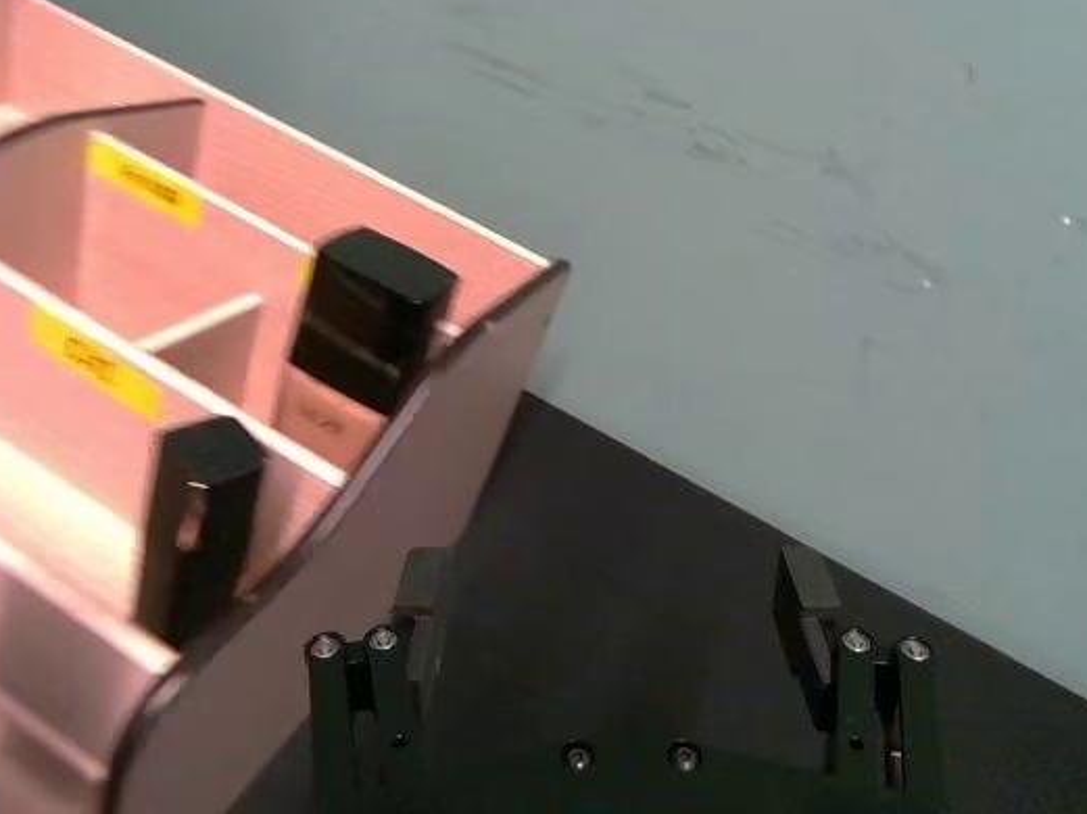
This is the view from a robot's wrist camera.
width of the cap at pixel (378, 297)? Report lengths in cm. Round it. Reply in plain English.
To grasp the cap at pixel (378, 297), the gripper must open about 4 centimeters.
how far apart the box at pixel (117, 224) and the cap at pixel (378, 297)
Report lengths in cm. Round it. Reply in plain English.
The segment joining the box at pixel (117, 224) and the cap at pixel (378, 297) has a length of 13 centimeters.
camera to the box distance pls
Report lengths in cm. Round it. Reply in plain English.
The distance from the camera to the box is 29 centimeters.
